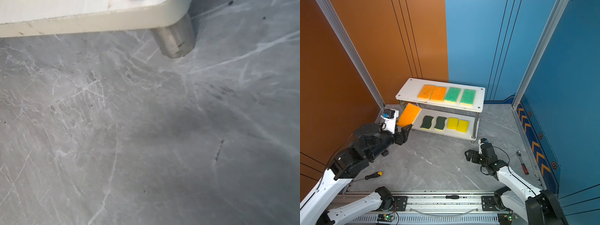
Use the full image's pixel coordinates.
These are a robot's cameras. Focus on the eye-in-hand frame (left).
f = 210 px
Which one is more distant from the lens: the spot at (91, 43) or the spot at (199, 184)?
A: the spot at (91, 43) B: the spot at (199, 184)
A
what is distance of the spot at (82, 26) to the camera
A: 20.7 centimetres B: 12.2 centimetres C: 34.9 centimetres
B
how far away is the spot at (60, 121) from the camera in this shot
A: 18.5 centimetres B: 32.3 centimetres
A
